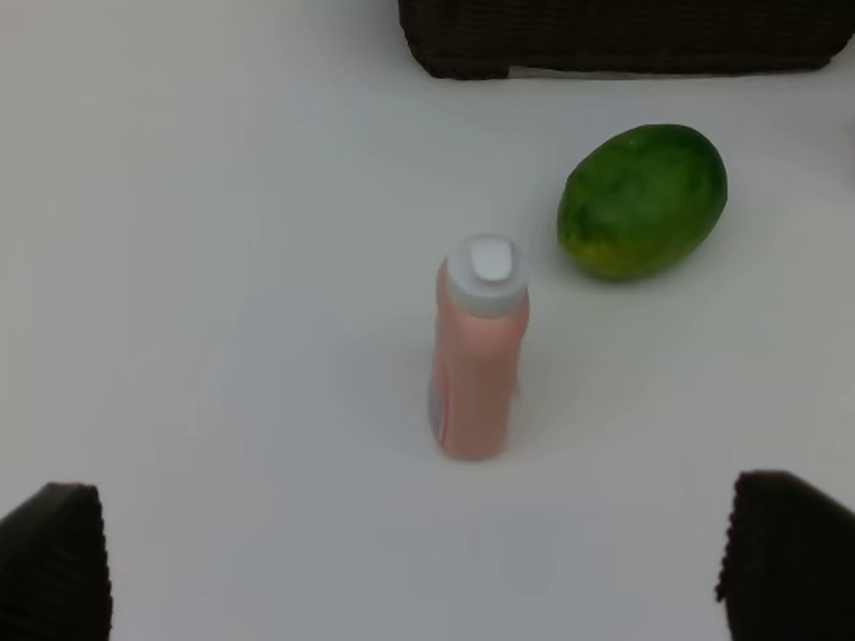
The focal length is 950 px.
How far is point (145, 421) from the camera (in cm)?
41.0
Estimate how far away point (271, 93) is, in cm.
53.9
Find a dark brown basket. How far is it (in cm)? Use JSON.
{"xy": [618, 2], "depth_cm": 48.9}
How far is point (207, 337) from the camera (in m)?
0.436
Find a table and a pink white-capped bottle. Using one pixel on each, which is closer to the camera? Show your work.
Table: pixel (162, 207), depth: about 48.5 cm
Pink white-capped bottle: pixel (479, 348), depth: about 33.0 cm
Depths: 33.0 < 48.5
Closer to the camera: pink white-capped bottle
